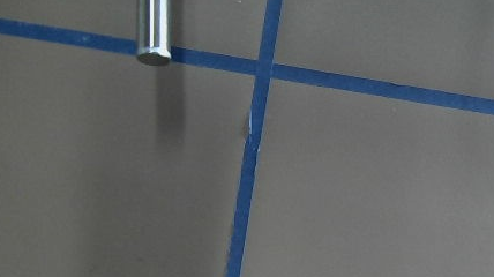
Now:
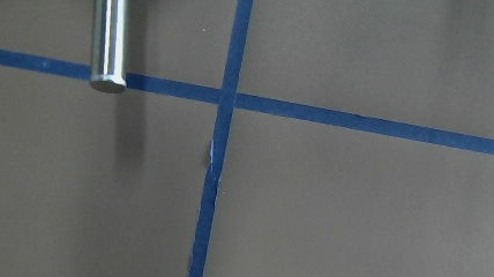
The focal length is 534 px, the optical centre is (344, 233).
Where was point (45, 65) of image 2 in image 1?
[85, 39]
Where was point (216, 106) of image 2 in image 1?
[253, 77]
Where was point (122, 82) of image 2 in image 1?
[168, 54]
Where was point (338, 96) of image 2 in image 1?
[372, 65]
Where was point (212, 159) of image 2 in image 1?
[251, 130]
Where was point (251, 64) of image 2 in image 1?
[286, 34]
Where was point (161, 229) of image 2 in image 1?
[203, 198]
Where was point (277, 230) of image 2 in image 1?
[315, 198]
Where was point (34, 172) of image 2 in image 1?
[78, 145]
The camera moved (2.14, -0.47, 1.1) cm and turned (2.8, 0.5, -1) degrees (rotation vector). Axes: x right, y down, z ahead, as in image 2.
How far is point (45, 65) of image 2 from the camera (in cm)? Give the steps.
In image 1: (85, 39)
Lens distortion: small
Without the rotation = (85, 39) rotated by (-2.8, -0.5, 1) degrees = (87, 63)
Parallax in x = 87 - 45 = 42 px
Pixels from centre = 87 - 344 = -257 px
Depth = (focal length * move right - pixels from centre * move ahead) / parallax = (534 * 2.14 - (-257) * 1.1) / 42 = (1142.76 - (-282.7)) / 42 = 1425.46 / 42 = 33.9 cm
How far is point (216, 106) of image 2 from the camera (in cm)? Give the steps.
In image 1: (253, 77)
Lens distortion: small
Without the rotation = (253, 77) rotated by (-2.8, -0.5, 1) degrees = (252, 103)
Parallax in x = 252 - 216 = 36 px
Pixels from centre = 252 - 344 = -92 px
Depth = (focal length * move right - pixels from centre * move ahead) / parallax = (534 * 2.14 - (-92) * 1.1) / 36 = (1142.76 - (-101.2)) / 36 = 1243.96 / 36 = 34.6 cm
